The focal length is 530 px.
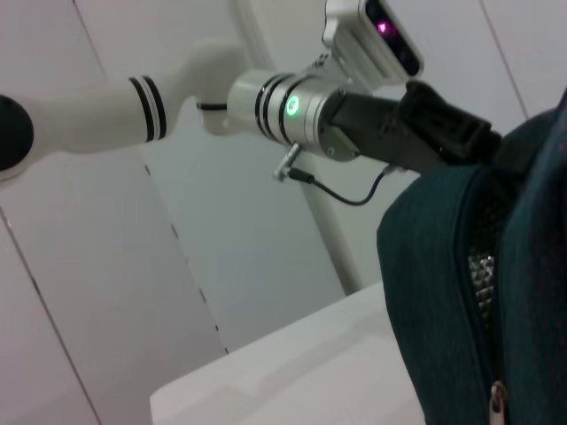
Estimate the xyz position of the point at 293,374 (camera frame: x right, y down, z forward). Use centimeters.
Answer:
(0.5, 17.6, 58.9)

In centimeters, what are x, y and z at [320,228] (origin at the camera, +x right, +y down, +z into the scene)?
(8.2, 4.0, 142.5)

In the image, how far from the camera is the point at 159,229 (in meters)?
1.330

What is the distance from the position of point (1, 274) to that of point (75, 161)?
12.04 inches

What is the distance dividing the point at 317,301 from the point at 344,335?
2.437 ft

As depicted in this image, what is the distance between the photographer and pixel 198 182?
4.480ft

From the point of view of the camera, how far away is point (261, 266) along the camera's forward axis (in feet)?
4.504

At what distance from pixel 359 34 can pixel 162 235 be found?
1.019 meters

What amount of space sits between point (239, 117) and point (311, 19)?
2.409ft

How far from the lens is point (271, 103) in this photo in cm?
39.1

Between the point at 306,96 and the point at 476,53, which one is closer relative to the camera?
the point at 306,96

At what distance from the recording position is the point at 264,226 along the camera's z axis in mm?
1386

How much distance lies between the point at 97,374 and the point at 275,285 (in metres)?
0.467

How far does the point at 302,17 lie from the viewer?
3.661ft

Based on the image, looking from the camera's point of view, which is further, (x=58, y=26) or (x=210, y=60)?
(x=58, y=26)

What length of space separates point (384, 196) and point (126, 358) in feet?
2.354

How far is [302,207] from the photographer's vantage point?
141.0 centimetres

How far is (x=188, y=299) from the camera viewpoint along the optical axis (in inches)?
52.27

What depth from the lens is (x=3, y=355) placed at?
1212 millimetres

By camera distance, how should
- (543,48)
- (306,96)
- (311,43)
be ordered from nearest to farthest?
(306,96)
(543,48)
(311,43)

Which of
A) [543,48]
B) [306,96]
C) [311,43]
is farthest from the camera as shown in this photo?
[311,43]

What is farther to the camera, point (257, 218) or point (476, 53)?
point (257, 218)

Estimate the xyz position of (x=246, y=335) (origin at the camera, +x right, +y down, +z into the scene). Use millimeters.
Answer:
(-107, 304, 1346)
